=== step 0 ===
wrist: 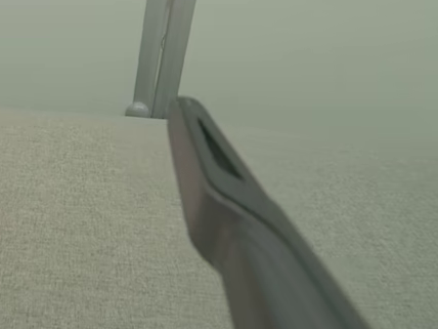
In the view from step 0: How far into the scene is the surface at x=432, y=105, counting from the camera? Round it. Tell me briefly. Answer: The depth is 100cm.
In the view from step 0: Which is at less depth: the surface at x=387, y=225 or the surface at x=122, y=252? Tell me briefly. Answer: the surface at x=122, y=252
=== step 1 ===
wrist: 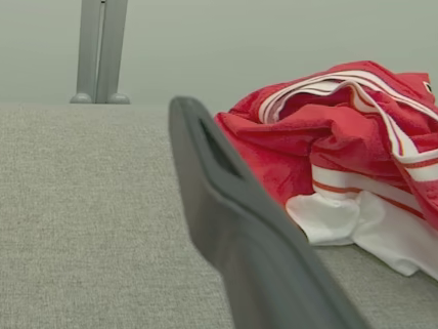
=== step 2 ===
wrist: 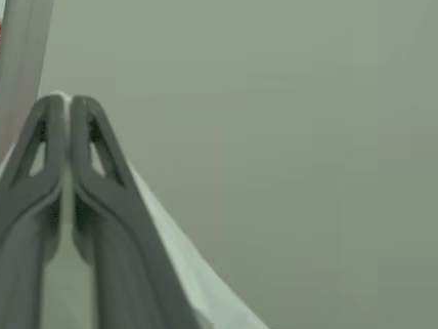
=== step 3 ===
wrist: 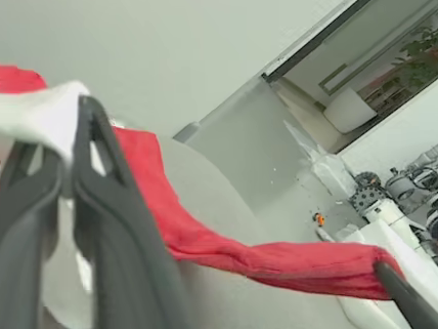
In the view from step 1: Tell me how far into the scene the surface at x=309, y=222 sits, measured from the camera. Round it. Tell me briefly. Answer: Looks like 38cm.
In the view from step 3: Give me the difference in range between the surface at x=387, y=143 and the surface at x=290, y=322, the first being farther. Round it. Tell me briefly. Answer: Around 351cm deeper.
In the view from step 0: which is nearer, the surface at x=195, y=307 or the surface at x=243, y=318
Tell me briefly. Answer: The surface at x=243, y=318 is in front.
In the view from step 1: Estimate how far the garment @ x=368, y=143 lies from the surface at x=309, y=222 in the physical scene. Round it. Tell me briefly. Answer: My estimate is 7cm.
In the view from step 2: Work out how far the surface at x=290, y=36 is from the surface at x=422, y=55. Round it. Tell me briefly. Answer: ~25cm
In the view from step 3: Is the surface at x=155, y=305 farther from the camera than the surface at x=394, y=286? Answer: no
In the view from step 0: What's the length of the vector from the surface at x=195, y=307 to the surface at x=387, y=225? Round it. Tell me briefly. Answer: Best guess: 18cm.
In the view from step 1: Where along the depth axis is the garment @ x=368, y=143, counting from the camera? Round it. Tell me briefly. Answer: I'd estimate 35cm.
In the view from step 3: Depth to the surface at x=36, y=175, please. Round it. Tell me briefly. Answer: Looks like 8cm.
